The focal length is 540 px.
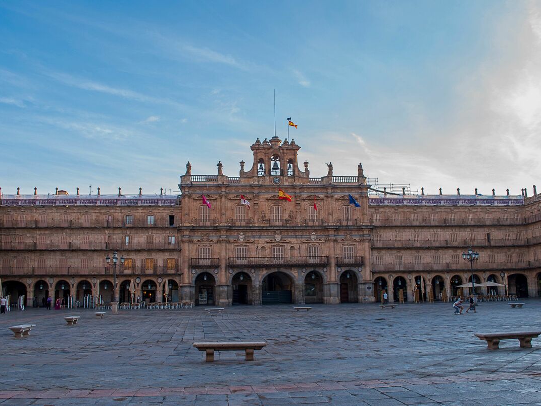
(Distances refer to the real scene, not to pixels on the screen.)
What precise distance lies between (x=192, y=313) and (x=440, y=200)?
3727 cm

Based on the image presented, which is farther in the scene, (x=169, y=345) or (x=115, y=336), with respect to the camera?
(x=115, y=336)

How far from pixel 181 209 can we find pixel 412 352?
46.7 metres

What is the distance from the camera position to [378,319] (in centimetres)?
3046

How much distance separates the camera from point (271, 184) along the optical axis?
58969 millimetres

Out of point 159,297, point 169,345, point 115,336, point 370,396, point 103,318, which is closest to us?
point 370,396

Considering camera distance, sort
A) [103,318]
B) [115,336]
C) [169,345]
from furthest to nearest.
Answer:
[103,318] > [115,336] > [169,345]

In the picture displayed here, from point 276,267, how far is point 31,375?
46180mm

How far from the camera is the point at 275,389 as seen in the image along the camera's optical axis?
1005 centimetres

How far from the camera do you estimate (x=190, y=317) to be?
35.8m

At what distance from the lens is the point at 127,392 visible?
9832 mm

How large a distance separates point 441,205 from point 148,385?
5735 cm

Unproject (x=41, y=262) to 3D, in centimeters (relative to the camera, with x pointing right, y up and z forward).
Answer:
(-2451, -633, 5775)

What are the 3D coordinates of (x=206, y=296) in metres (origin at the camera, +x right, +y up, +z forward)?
(-7.07, -10.24, 59.43)

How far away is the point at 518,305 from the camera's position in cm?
3852

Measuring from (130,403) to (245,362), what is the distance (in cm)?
519

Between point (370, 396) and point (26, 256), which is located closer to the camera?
point (370, 396)

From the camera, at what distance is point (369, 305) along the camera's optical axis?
51.7m

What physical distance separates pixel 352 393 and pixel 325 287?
4912 cm

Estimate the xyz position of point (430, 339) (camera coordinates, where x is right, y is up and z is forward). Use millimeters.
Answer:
(5487, -4673, 18492)

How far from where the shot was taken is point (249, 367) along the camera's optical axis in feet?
42.5

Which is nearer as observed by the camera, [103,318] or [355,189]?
[103,318]

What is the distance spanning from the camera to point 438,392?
9.43 metres
